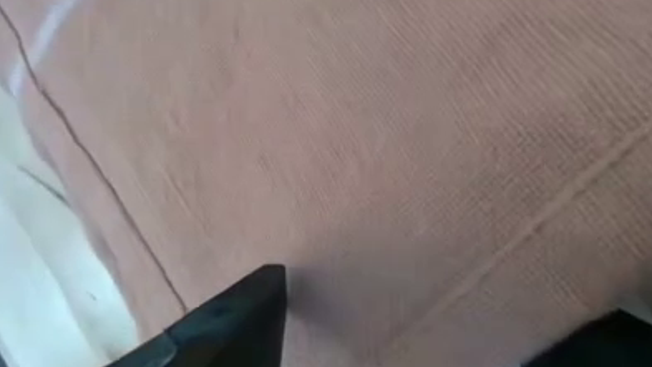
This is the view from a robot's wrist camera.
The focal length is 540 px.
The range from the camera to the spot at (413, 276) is 99 mm.
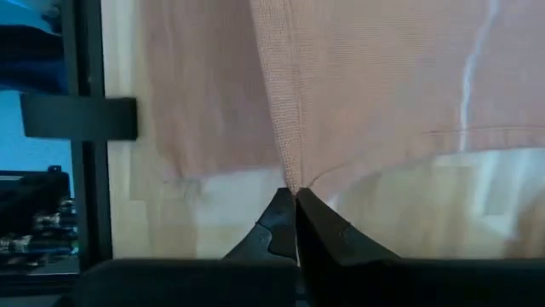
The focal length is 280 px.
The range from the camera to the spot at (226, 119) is 174 mm.
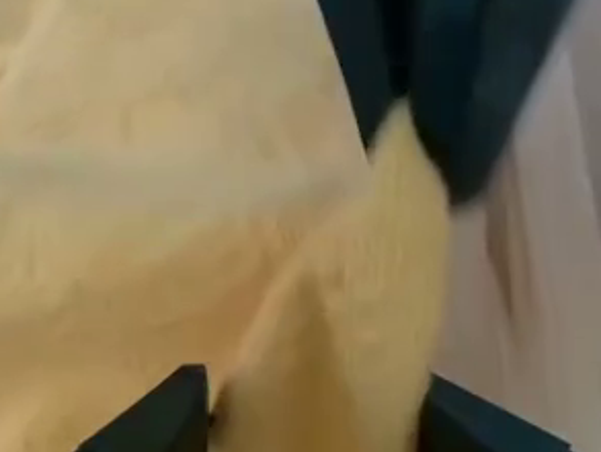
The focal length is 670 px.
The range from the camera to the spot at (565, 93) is 194 mm.
